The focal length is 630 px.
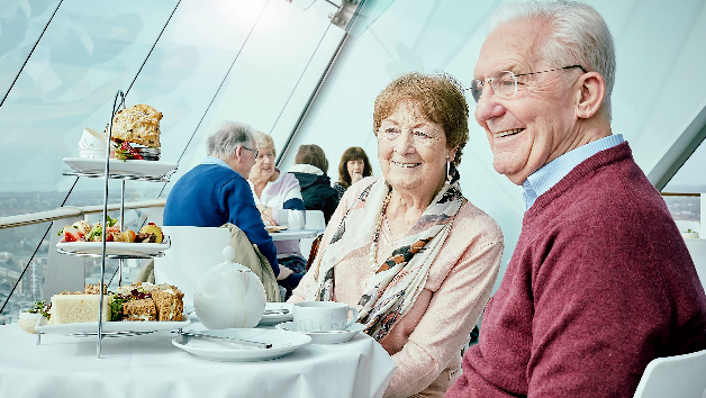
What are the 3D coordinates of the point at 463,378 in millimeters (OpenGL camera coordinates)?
(207, -336, -1187)

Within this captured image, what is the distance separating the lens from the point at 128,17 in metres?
6.90

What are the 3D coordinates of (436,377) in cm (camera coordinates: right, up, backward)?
(24, -51, -183)

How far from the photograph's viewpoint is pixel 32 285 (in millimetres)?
3416

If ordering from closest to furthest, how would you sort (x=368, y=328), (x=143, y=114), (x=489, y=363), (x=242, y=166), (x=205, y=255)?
1. (x=489, y=363)
2. (x=143, y=114)
3. (x=368, y=328)
4. (x=205, y=255)
5. (x=242, y=166)

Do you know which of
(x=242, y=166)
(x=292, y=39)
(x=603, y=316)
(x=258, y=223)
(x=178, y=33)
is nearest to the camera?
(x=603, y=316)

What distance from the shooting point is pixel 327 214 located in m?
5.69

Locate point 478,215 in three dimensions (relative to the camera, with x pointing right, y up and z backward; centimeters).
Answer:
(38, -5, -192)

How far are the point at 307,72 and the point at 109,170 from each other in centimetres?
932

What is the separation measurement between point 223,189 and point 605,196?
95.6 inches

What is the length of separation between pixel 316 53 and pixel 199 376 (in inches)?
375

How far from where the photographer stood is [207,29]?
8.32 m

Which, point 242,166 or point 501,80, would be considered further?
point 242,166

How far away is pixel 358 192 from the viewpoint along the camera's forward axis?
227cm

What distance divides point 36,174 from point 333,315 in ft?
19.0

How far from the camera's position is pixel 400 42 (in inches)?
332

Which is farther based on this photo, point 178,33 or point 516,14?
point 178,33

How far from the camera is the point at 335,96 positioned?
10219mm

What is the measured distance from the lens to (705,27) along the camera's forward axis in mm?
5285

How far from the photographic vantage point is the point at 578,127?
3.72 feet

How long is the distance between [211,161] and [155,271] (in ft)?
3.36

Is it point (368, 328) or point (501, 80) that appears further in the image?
point (368, 328)

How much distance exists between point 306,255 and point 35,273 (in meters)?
2.84
